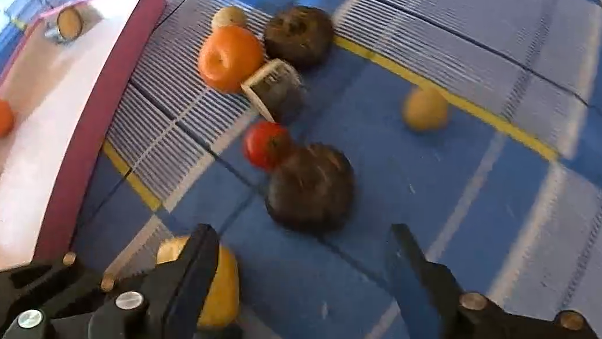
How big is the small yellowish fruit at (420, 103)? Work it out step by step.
Actual size ≈ 2.5 cm
Endpoints: (411, 89), (437, 129)
Size in the image = √((437 − 411)² + (129 − 89)²) = 48 px
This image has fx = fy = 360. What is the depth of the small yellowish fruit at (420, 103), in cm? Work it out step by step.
Distance = focal length × actual size / size in the image = 360 × 2.5 / 48 = 18.8 cm
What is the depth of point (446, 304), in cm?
7.0
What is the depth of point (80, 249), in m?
0.192
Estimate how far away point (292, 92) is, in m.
0.190
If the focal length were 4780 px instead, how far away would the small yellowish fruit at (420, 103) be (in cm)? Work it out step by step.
Distance = focal length × actual size / size in the image = 4780 × 2.5 / 48 = 249.0 cm
